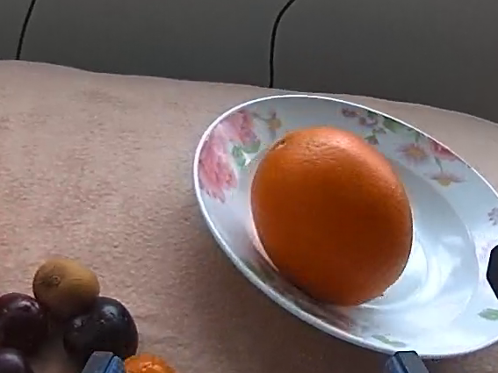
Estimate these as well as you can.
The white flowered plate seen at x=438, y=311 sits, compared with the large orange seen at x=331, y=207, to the right in the photo.
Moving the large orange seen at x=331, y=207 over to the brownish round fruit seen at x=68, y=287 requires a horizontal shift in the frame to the left.
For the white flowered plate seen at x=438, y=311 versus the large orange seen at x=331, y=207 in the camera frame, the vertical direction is down.
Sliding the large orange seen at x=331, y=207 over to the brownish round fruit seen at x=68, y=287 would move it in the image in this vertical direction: down.
